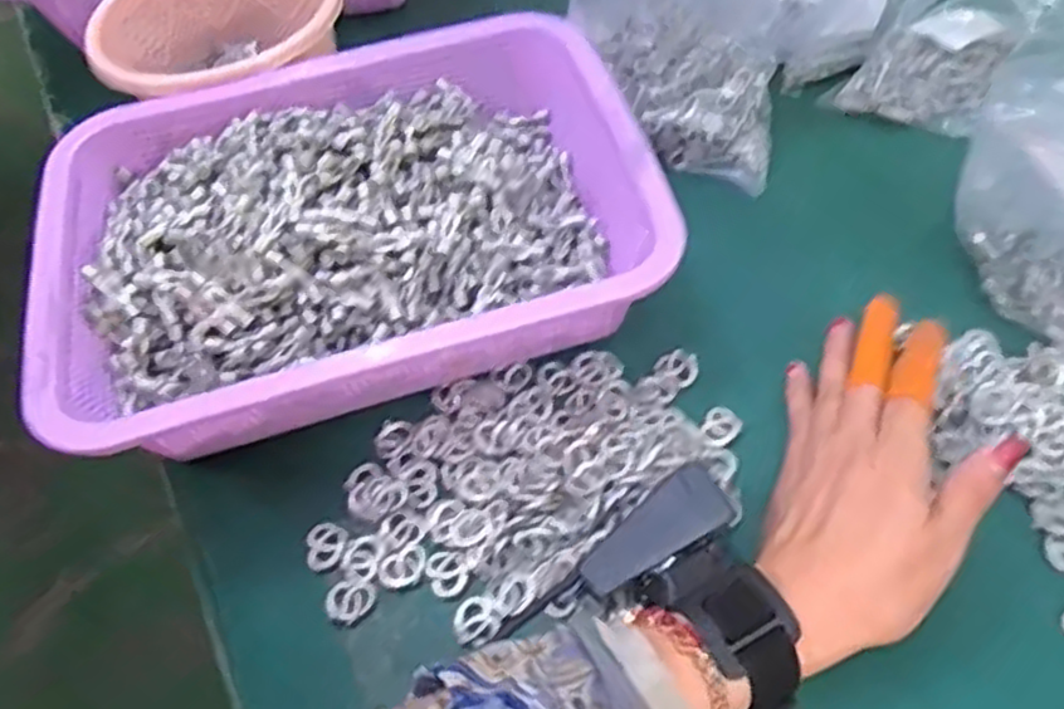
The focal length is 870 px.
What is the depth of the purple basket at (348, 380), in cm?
46.1
